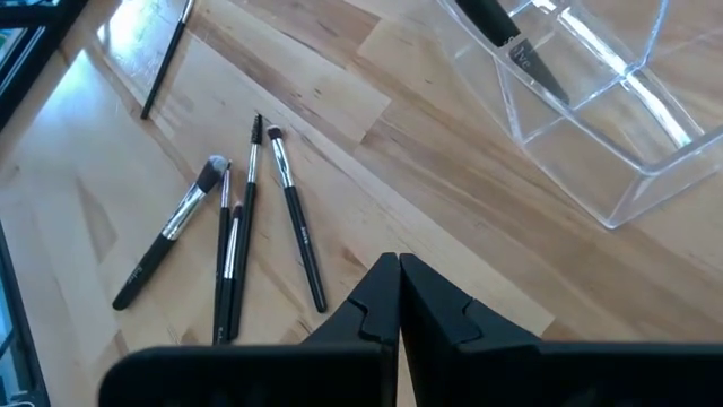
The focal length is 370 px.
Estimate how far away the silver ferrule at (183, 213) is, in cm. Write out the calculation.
Real size ≈ 4.6 cm
Opposite edges: (167, 238), (199, 189)
Size in the image = √((199 - 167)² + (238 - 189)²) = 59 px
Depth = focal length · real size / size in the image = 370 · 4.6 / 59 = 28.8 cm
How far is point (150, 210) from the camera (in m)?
0.310
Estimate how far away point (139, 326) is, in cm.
28.0
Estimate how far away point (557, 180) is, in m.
0.176
